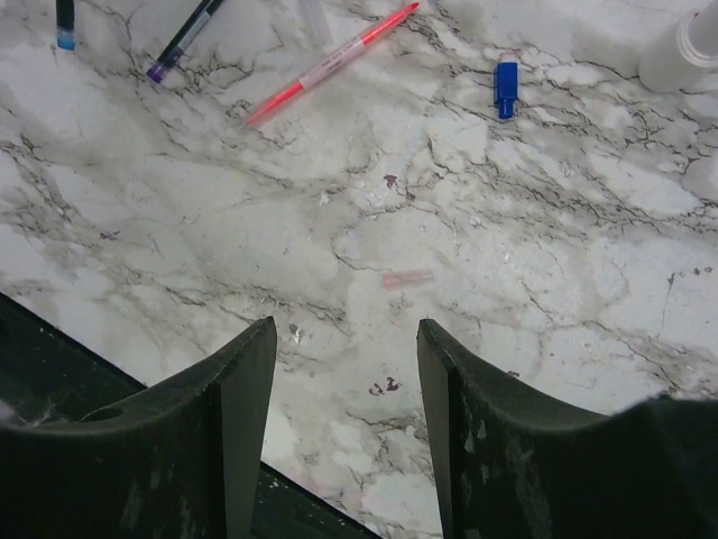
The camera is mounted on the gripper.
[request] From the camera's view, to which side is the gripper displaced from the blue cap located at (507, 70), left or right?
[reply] Left
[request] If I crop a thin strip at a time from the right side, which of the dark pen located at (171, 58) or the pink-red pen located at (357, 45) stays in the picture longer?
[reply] The dark pen
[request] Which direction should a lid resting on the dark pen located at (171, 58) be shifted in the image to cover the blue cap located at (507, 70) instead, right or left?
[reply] Right
